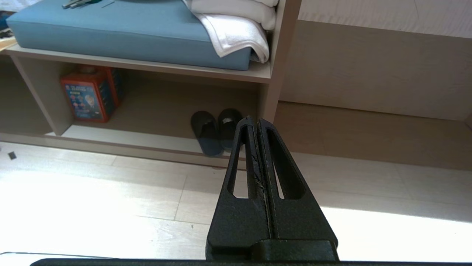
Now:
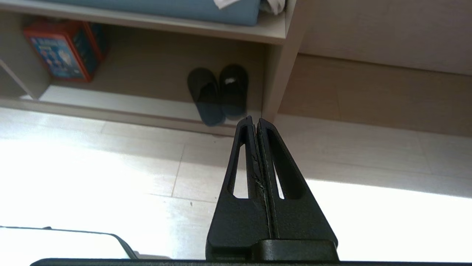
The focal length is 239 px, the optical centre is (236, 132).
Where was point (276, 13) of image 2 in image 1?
[262, 62]
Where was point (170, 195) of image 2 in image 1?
[173, 218]
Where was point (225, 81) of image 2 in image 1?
[223, 120]
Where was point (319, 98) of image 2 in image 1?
[305, 136]
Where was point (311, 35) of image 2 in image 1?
[295, 86]
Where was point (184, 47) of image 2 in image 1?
[188, 96]
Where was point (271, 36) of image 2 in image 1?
[260, 77]
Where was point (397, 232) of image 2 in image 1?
[386, 251]
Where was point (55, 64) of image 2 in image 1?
[80, 106]
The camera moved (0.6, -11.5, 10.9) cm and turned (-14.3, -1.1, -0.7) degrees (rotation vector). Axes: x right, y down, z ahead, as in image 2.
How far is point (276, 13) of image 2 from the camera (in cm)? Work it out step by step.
Match in image 1: (262, 62)
Lens distortion: small
Without the rotation = (262, 62) rotated by (14.3, 1.1, 0.7) degrees = (271, -9)
Disparity in y = -9 - 13 = -22 px
Pixels from centre = -9 - 132 = -141 px
Depth = (focal length × move down - pixels from centre × move ahead) / disparity = (239 × (-11.5) - (-141) × 10.9) / (-22) = (-2748.5 - (-1536.9)) / (-22) = -1211.6 / (-22) = 55.1 cm
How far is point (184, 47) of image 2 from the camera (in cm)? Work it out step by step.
Match in image 1: (188, 96)
Lens distortion: small
Without the rotation = (188, 96) rotated by (14.3, 1.1, 0.7) degrees = (190, 31)
Disparity in y = 31 - 47 = -16 px
Pixels from centre = 31 - 132 = -101 px
Depth = (focal length × move down - pixels from centre × move ahead) / disparity = (239 × (-11.5) - (-101) × 10.9) / (-16) = (-2748.5 - (-1100.9)) / (-16) = -1647.6 / (-16) = 103.0 cm
